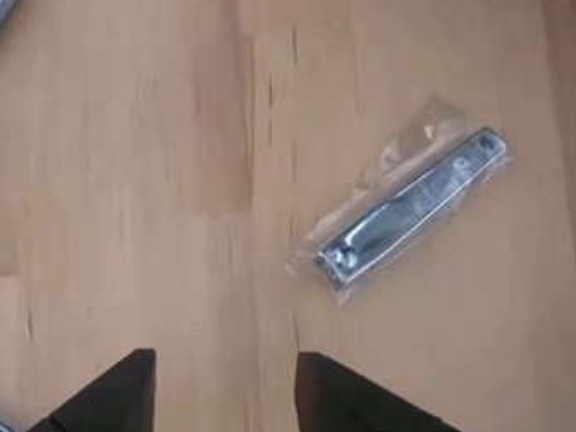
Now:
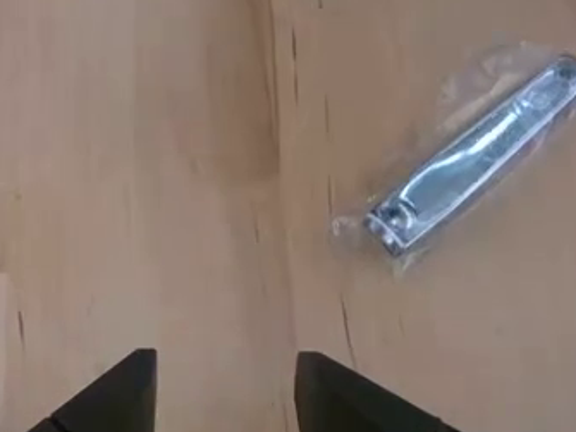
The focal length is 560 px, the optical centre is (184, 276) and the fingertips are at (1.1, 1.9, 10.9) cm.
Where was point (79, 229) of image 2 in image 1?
[82, 243]
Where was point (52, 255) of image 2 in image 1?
[58, 264]
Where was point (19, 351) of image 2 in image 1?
[29, 345]
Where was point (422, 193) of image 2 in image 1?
[363, 238]
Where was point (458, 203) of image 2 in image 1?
[390, 249]
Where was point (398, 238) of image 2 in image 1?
[341, 275]
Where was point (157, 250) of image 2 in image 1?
[147, 266]
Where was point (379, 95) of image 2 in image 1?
[337, 146]
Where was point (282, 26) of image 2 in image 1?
[261, 74]
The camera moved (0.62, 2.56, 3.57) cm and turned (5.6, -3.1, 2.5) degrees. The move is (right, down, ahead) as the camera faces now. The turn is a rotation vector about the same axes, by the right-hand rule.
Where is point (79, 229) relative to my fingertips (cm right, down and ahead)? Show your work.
In image 1: (82, 243)
Lens distortion: small
With the camera's turn undone = (82, 243) rotated by (-5.6, 3.1, -2.5) degrees = (113, 302)
Disparity in y = 302 - 229 = 73 px
Pixels from centre = 302 - 276 = 26 px
Depth = (focal length * move down - pixels from centre * move ahead) / disparity = (560 * 2.56 - 26 * 3.57) / 73 = (1433.6 - 92.82) / 73 = 1340.78 / 73 = 18.4 cm
Right of the camera = (x - centre x) * depth / focal length = (79 - 184) * 18.4 / 560 = -3.4 cm
Down from the camera = (y - centre y) * depth / focal length = (229 - 276) * 18.4 / 560 = -1.5 cm
Offset = (right, down, depth) - fingertips = (-3.4, -1.5, 18.4) - (1.1, 1.9, 10.9) = (-4.5, -3.4, 7.5) cm
Between the fingers? no
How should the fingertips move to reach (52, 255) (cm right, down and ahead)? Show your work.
In image 1: (58, 264)
Lens distortion: small
With the camera's turn undone = (58, 264) rotated by (-5.6, 3.1, -2.5) degrees = (90, 323)
Disparity in y = 323 - 255 = 68 px
Pixels from centre = 323 - 276 = 47 px
Depth = (focal length * move down - pixels from centre * move ahead) / disparity = (560 * 2.56 - 47 * 3.57) / 68 = (1433.6 - 167.79) / 68 = 1265.81 / 68 = 18.6 cm
Right of the camera = (x - centre x) * depth / focal length = (52 - 184) * 18.6 / 560 = -4.4 cm
Down from the camera = (y - centre y) * depth / focal length = (255 - 276) * 18.6 / 560 = -0.7 cm
Offset = (right, down, depth) - fingertips = (-4.4, -0.7, 18.6) - (1.1, 1.9, 10.9) = (-5.5, -2.6, 7.7) cm
Between the fingers? no
